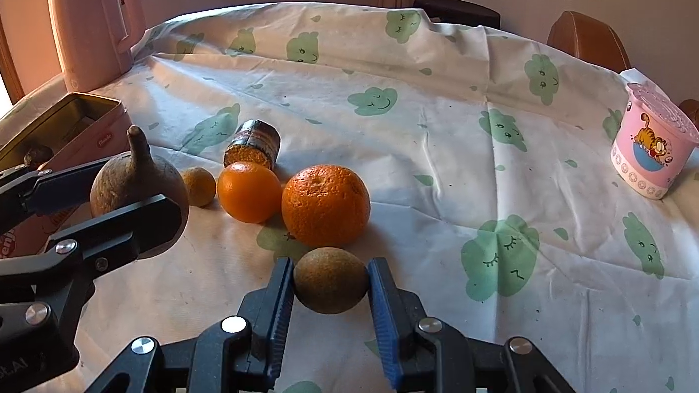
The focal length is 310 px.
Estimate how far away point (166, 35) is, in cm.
40.9
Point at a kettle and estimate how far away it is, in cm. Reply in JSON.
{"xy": [95, 1], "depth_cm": 30.0}
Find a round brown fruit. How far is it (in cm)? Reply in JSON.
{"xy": [331, 280], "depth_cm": 10.5}
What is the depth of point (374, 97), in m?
0.288
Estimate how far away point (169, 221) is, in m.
0.102
